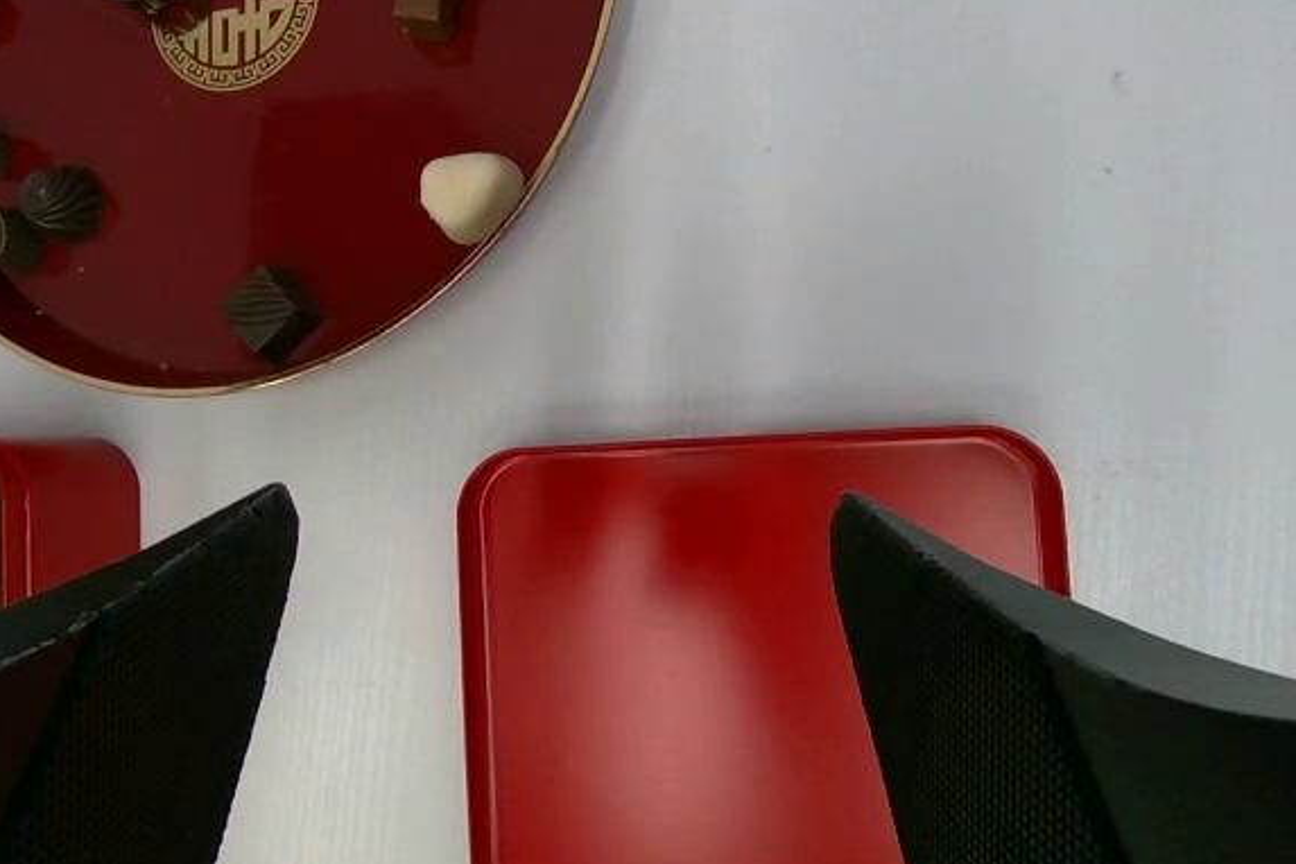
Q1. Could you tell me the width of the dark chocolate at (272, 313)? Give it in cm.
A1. 2.7

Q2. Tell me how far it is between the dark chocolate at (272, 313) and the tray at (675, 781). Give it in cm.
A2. 20.4

